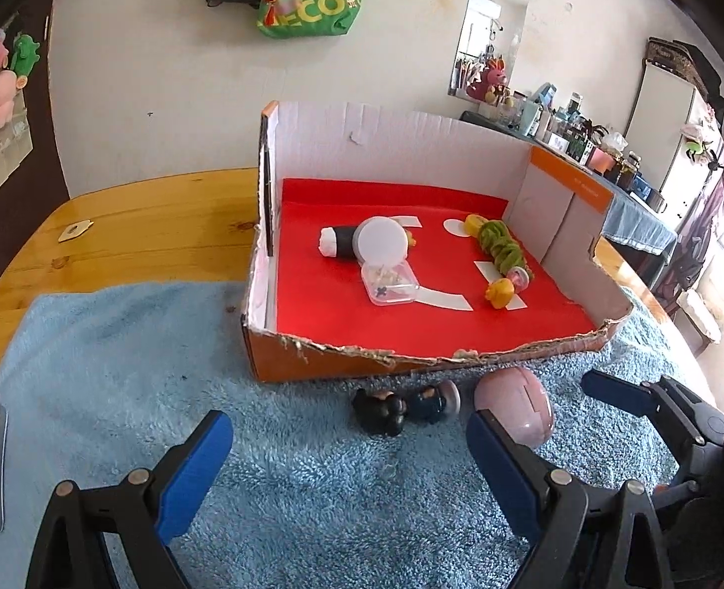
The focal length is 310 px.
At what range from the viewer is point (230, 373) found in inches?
6.00

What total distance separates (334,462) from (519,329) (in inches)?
6.35

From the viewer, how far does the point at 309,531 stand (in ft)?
0.33

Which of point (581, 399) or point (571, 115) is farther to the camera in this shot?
point (571, 115)

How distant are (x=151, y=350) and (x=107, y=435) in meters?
0.06

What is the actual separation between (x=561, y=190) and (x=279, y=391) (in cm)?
31.4

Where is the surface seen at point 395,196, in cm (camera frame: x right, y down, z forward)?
(3.6, -10.4, 31.2)

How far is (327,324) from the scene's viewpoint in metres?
0.18

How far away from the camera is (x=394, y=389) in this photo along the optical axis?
6.15 inches

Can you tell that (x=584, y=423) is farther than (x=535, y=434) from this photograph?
Yes

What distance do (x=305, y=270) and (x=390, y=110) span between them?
17.8 cm

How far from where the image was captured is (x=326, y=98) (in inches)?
40.77

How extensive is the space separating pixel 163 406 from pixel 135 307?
8.5 centimetres

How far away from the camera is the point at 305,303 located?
0.640 feet

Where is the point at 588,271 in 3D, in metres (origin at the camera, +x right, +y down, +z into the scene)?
(0.213, -0.028, 0.229)

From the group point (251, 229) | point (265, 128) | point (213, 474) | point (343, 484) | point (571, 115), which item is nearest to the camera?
point (213, 474)

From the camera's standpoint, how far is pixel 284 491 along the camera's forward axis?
11.3 centimetres

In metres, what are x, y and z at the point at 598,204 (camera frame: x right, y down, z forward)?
(0.213, -0.088, 0.207)

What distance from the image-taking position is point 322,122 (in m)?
0.25

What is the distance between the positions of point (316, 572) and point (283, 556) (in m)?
0.02

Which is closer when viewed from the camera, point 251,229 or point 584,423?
point 584,423

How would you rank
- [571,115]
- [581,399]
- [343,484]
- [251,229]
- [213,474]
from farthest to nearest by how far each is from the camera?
[571,115]
[251,229]
[581,399]
[343,484]
[213,474]

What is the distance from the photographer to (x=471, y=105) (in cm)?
114.5
